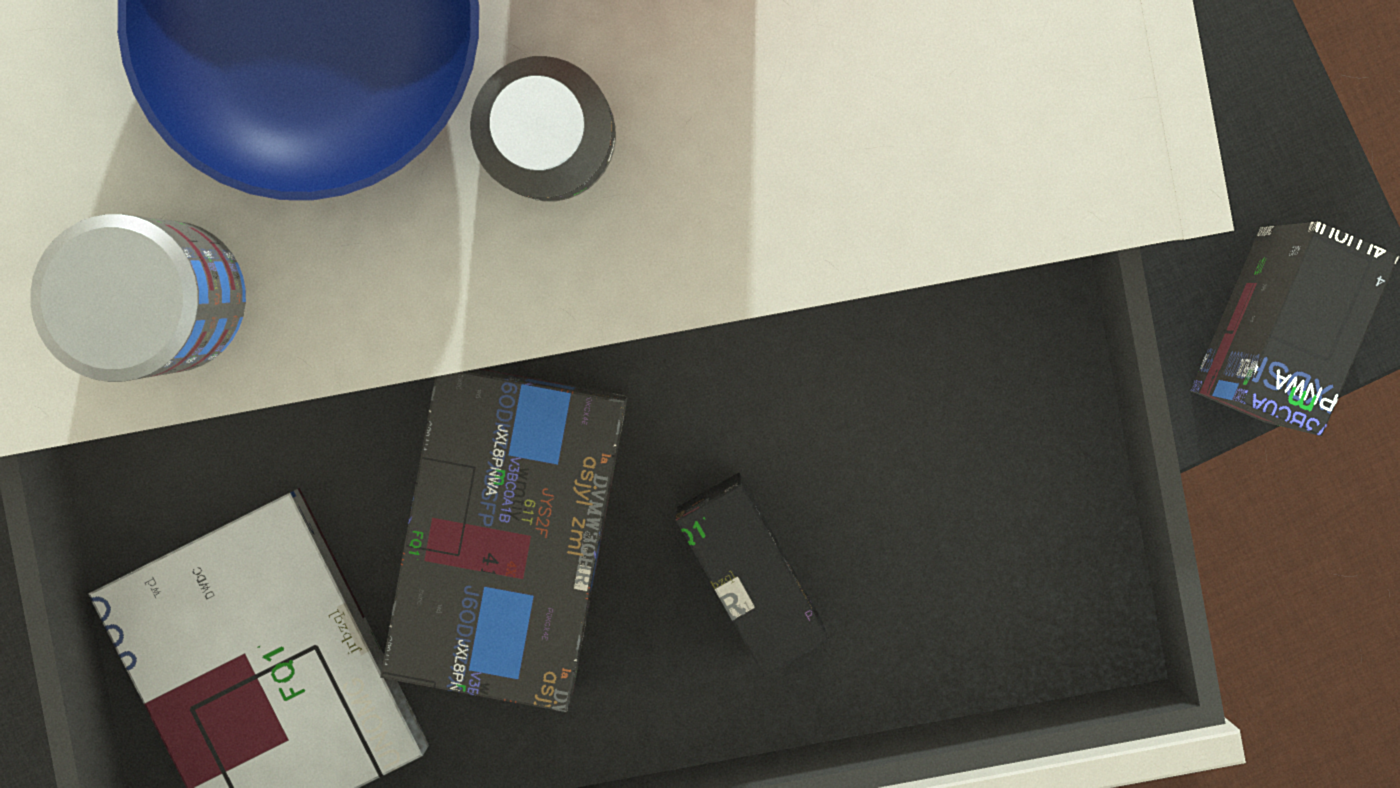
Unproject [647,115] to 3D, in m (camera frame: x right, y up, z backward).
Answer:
(-0.018, 0.098, -1.320)

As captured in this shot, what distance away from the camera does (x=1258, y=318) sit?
177.7 centimetres

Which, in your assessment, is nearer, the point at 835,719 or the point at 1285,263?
the point at 835,719

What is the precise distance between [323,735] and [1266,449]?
4.232ft

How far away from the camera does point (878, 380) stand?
1460 millimetres

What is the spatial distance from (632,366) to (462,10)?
0.211 meters

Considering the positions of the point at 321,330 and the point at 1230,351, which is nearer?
the point at 321,330

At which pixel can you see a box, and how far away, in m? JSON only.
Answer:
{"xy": [260, 659], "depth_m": 1.427}

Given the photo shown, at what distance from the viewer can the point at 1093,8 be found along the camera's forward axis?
1.318m

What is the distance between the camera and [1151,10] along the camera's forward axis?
1.318m

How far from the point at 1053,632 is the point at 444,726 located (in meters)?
0.239

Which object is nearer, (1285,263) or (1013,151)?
(1013,151)

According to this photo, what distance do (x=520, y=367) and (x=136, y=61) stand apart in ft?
0.763

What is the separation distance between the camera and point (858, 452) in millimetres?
1461

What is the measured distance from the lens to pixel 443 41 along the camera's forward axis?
130.5 centimetres

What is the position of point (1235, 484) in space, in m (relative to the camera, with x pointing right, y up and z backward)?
(0.369, -0.062, -2.599)

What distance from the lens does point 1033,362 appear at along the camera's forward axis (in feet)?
4.789

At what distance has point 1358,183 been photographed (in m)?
1.900
